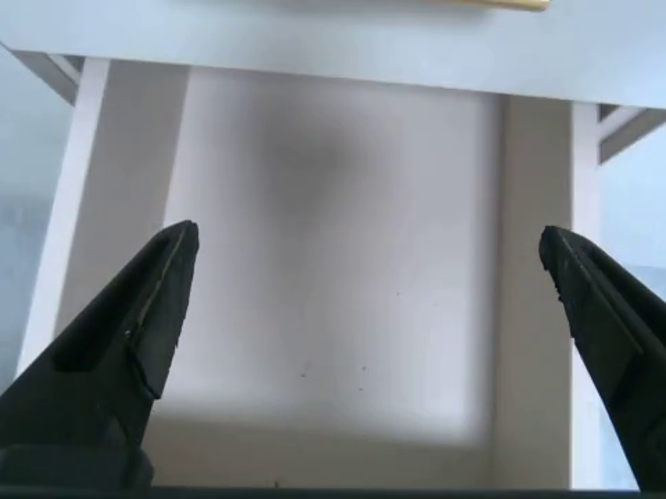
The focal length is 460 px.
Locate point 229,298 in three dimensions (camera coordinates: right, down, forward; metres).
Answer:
(-0.098, 0.047, 0.434)

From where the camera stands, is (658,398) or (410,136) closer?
(658,398)

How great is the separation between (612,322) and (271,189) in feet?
1.277

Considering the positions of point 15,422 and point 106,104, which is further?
point 106,104

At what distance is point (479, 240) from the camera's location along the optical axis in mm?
431

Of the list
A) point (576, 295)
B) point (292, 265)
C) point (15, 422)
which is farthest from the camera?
point (292, 265)

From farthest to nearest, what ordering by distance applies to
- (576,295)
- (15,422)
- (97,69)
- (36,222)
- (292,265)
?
(36,222) → (292,265) → (97,69) → (576,295) → (15,422)

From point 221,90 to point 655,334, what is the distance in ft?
1.505

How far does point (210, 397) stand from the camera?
41.5 centimetres

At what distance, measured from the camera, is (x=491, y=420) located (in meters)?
0.388

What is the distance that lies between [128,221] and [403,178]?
25.5cm

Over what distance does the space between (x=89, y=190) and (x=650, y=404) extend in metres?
0.330

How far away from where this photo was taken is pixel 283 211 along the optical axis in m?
0.451

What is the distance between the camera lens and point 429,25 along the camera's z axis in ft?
0.722

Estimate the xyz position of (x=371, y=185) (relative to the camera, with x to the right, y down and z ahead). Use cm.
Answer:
(3.8, -6.5, 45.4)

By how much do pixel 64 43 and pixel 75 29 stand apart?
19mm

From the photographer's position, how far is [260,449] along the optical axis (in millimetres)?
405

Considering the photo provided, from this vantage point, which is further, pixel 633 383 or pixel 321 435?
pixel 321 435

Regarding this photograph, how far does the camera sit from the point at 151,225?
41.2 centimetres

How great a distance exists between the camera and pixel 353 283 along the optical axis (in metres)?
0.434

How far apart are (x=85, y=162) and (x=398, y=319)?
286 mm

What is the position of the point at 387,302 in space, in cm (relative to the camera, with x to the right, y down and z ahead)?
(5.2, 5.0, 42.9)

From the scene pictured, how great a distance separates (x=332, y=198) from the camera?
45.3 cm
